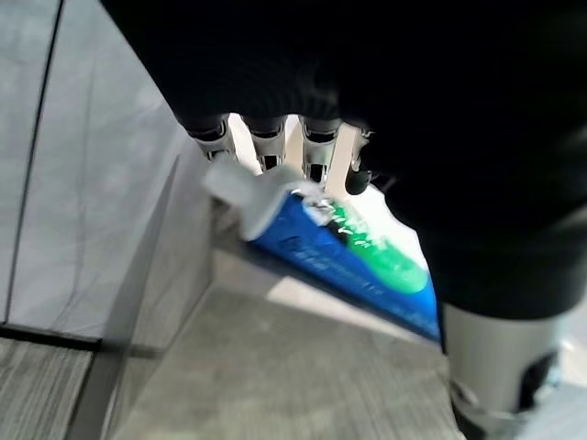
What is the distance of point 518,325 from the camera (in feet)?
0.196

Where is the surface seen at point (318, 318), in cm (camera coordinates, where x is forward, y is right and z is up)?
(16.8, 1.2, -4.7)

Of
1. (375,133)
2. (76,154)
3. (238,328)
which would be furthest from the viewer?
(76,154)

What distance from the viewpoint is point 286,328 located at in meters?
0.163

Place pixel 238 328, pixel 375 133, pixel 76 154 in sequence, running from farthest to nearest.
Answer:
pixel 76 154
pixel 238 328
pixel 375 133

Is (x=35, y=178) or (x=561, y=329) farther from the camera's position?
(x=35, y=178)

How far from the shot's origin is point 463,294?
0.207 ft

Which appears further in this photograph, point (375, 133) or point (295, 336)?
point (295, 336)

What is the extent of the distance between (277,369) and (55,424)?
71.2 cm

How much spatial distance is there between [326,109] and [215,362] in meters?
0.148

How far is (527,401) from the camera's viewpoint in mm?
72

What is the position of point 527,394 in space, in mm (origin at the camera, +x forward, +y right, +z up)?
(70, 57, -39)

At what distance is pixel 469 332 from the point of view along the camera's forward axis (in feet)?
0.226

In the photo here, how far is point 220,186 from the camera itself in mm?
147

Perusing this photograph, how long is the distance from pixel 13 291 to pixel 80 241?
19.0 centimetres

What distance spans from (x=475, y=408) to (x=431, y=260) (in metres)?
0.050

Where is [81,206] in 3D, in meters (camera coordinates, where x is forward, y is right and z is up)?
(0.542, -0.412, 0.061)

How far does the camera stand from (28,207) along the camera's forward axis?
51.7cm

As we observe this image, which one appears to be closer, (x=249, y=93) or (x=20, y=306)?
(x=249, y=93)

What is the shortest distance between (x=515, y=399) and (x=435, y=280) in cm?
3.8

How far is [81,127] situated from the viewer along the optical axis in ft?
1.558

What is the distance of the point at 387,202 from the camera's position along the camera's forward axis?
0.225 feet

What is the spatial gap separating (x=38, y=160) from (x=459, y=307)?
0.650 metres
